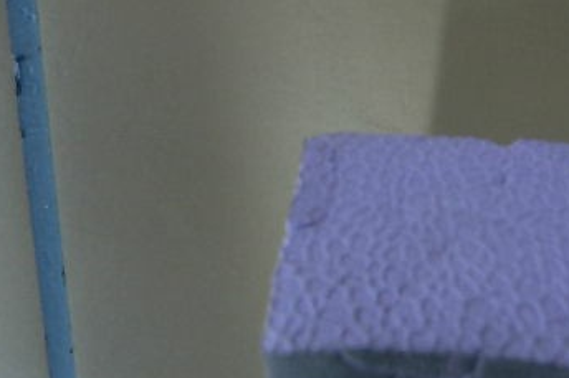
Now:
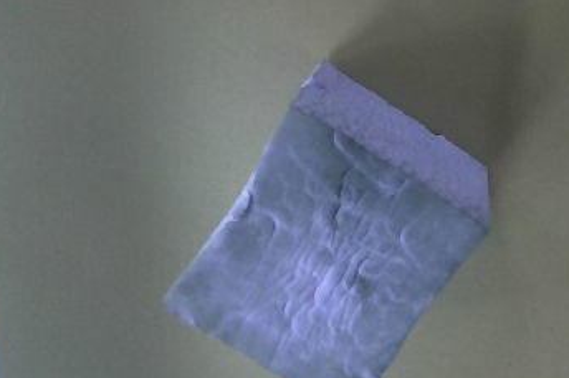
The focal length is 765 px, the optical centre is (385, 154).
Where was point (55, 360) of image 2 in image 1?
[139, 322]
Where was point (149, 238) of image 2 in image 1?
[235, 194]
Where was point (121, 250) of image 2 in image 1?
[205, 207]
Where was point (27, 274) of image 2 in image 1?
[108, 233]
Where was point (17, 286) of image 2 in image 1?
[99, 245]
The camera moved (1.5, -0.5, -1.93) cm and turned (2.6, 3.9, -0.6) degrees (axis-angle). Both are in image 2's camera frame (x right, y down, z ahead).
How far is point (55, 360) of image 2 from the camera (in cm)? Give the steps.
Same point in image 1: (139, 322)
Lens distortion: small
Corrected for the turn = (139, 322) rotated by (-2.6, -3.9, 0.6) degrees = (75, 361)
Disparity in x = 75 − 55 = 20 px
Pixels from centre = 75 − 385 = -310 px
Depth = (focal length × move right − pixels from centre × move ahead) / disparity = (765 × 1.5 − (-310) × (-1.93)) / 20 = (1147.5 − 598.3) / 20 = 549.2 / 20 = 27.5 cm
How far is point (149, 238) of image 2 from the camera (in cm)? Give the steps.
Same point in image 1: (235, 194)
Lens distortion: small
Corrected for the turn = (235, 194) rotated by (-2.6, -3.9, 0.6) degrees = (179, 228)
Disparity in x = 179 − 149 = 30 px
Pixels from centre = 179 − 385 = -206 px
Depth = (focal length × move right − pixels from centre × move ahead) / disparity = (765 × 1.5 − (-206) × (-1.93)) / 30 = (1147.5 − 397.58) / 30 = 749.92 / 30 = 25.0 cm
